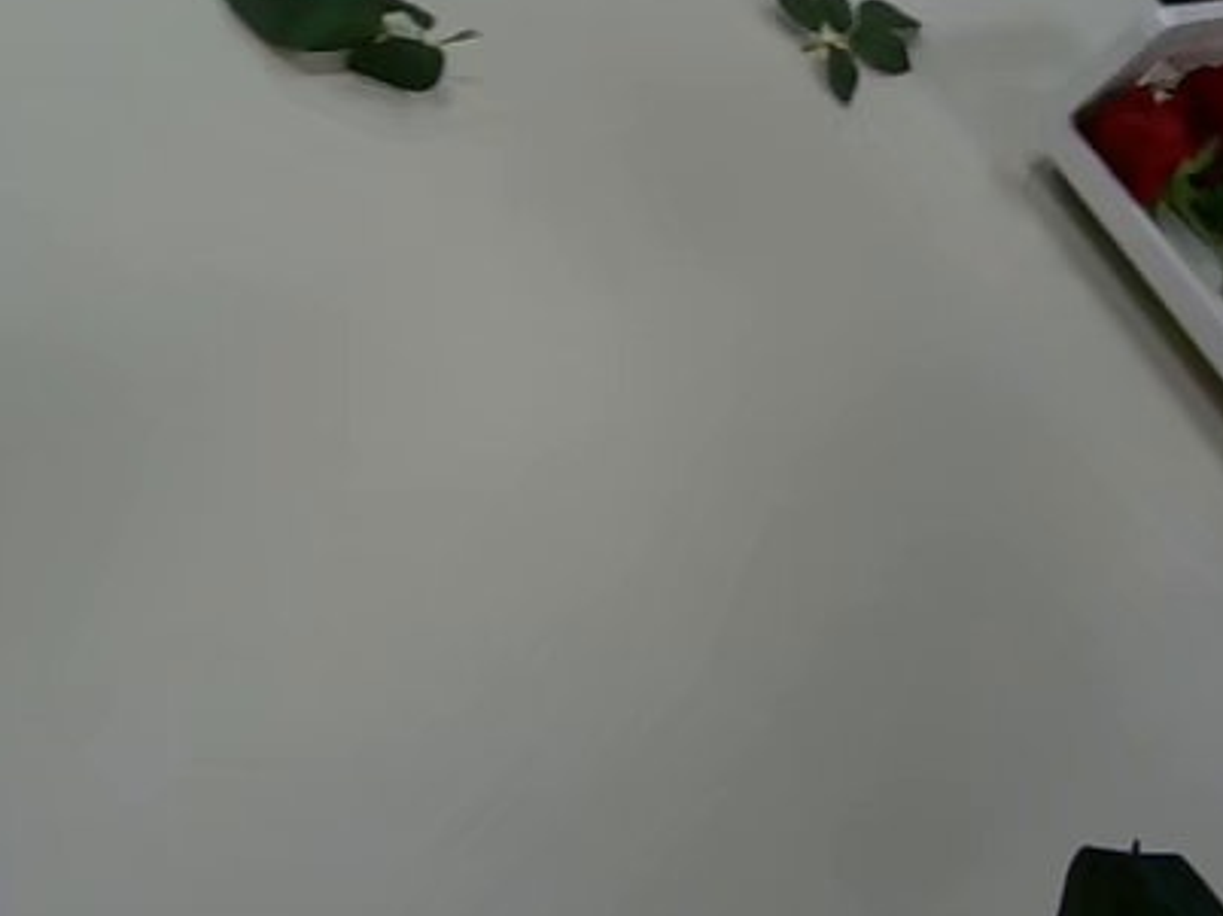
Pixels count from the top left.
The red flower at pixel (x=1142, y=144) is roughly 6 cm across.
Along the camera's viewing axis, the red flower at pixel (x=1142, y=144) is 76 cm out.
